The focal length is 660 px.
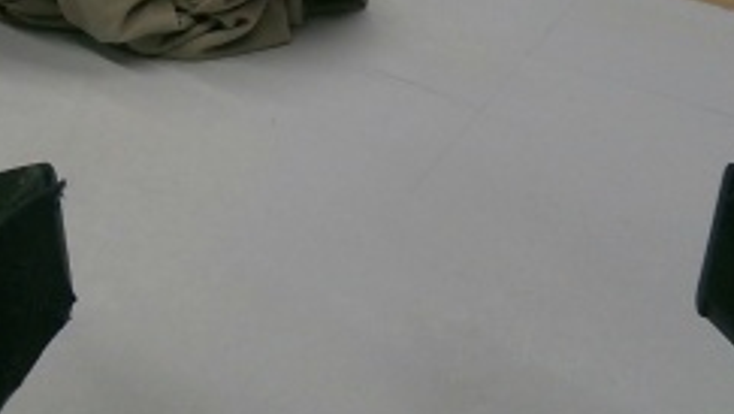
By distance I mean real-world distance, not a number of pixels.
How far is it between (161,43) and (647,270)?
0.657ft

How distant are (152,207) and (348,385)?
8.3 centimetres

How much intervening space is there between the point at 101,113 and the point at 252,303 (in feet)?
0.35

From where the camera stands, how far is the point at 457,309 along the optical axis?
0.18 metres

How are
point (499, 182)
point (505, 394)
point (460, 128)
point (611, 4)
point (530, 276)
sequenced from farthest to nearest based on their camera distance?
1. point (611, 4)
2. point (460, 128)
3. point (499, 182)
4. point (530, 276)
5. point (505, 394)

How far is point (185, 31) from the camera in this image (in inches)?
10.48

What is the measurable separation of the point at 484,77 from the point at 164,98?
0.14m

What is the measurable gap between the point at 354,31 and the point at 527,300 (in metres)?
0.17

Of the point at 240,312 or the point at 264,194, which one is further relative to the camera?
the point at 264,194

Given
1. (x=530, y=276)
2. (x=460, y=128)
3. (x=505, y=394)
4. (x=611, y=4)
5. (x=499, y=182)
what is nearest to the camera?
(x=505, y=394)

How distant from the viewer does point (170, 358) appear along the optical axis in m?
0.16

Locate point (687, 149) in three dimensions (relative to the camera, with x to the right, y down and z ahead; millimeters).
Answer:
(123, -23, 259)

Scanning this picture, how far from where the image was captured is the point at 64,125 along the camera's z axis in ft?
0.73

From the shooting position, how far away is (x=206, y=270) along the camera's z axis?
0.18 meters

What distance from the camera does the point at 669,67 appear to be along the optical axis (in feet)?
1.04

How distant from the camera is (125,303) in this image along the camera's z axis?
0.17m

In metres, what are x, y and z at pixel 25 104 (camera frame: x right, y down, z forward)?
(-0.124, -0.037, 0.230)

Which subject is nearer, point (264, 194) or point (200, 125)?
point (264, 194)

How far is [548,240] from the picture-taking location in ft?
0.68

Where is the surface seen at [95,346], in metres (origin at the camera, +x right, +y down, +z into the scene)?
(-0.065, 0.033, 0.155)

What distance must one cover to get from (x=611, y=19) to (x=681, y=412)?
0.26 meters

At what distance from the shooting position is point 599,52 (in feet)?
1.06

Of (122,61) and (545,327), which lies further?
(122,61)
